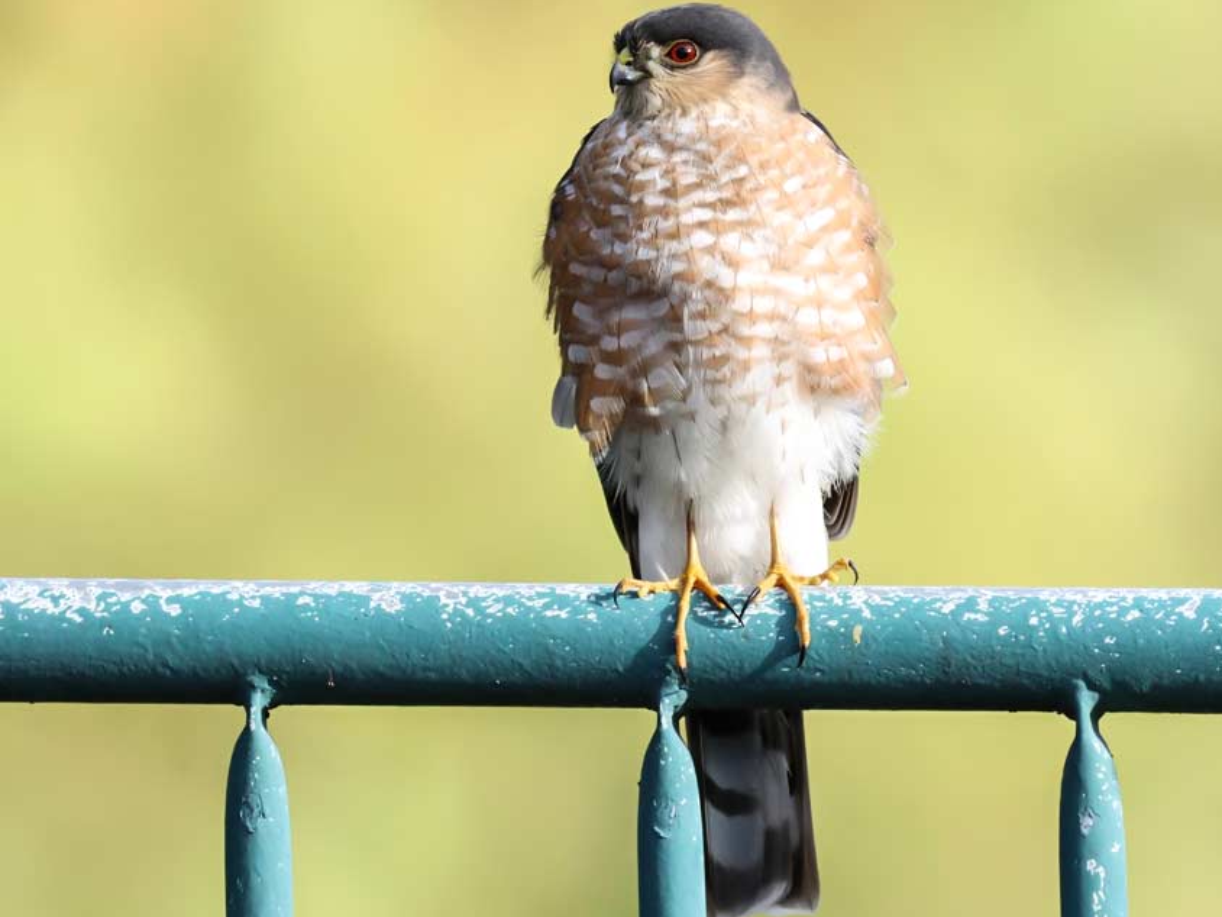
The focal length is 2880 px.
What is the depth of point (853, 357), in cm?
86.1
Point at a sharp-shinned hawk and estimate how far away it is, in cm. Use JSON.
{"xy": [724, 374], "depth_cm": 84.8}
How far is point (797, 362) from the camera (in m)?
0.853
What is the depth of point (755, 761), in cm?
72.7
